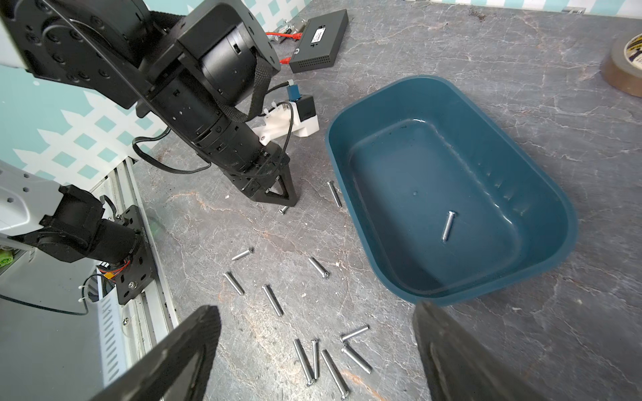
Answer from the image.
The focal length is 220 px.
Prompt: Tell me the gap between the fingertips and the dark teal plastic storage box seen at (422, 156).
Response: 11.0 inches

